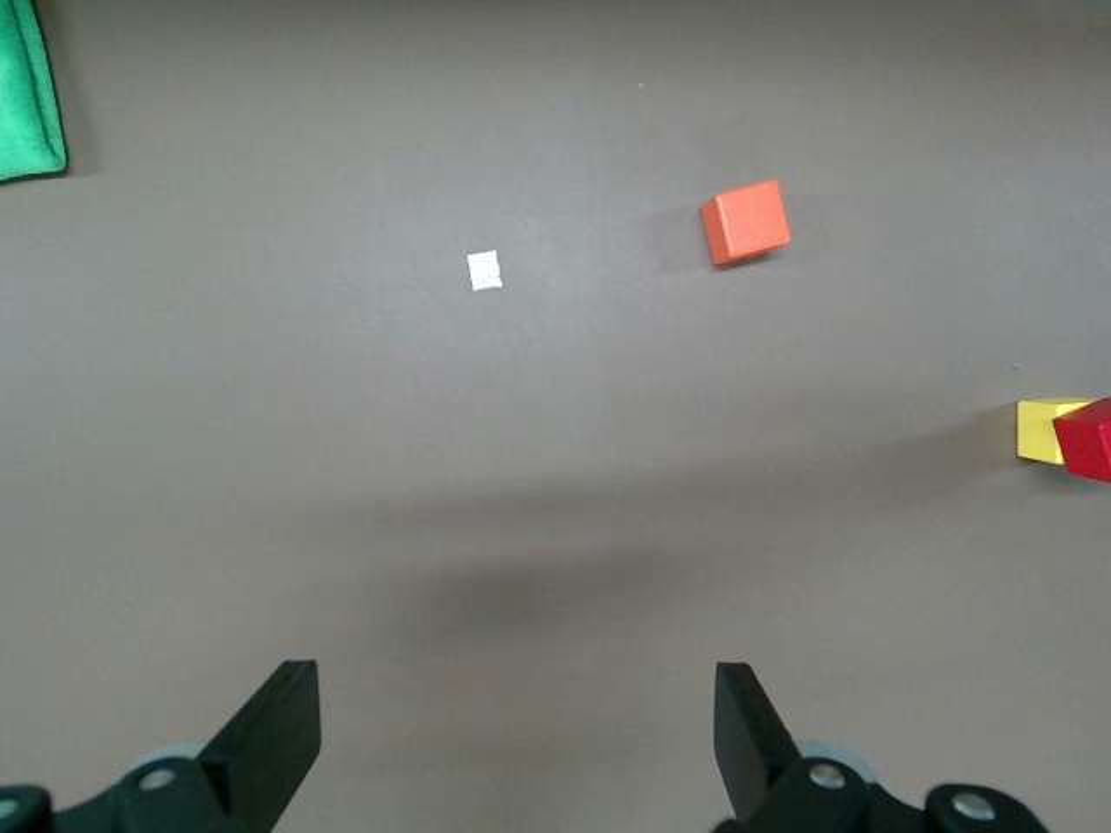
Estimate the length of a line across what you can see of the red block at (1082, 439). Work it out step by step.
True size ~ 5.3 cm
Opposite edges: (1082, 408), (1082, 476)
Apparent size = 476 - 408 = 68 px
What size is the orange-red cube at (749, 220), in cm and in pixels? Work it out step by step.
True size ~ 6.4 cm
Opposite edges: (705, 232), (785, 212)
Apparent size = sqrt((785 - 705)**2 + (232 - 212)**2) = 82 px
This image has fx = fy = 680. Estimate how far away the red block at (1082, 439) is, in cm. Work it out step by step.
Depth = focal length * true size / apparent size = 680 * 5.3 / 68 = 53.0 cm
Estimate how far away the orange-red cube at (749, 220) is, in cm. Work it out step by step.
Depth = focal length * true size / apparent size = 680 * 6.4 / 82 = 53.1 cm
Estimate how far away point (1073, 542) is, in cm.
60.2
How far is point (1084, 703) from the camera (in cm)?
61.7
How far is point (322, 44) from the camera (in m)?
0.530
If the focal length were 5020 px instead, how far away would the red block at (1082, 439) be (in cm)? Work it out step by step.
Depth = focal length * true size / apparent size = 5020 * 5.3 / 68 = 391.3 cm
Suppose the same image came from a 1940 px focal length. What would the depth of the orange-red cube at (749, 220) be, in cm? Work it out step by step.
Depth = focal length * true size / apparent size = 1940 * 6.4 / 82 = 151.4 cm
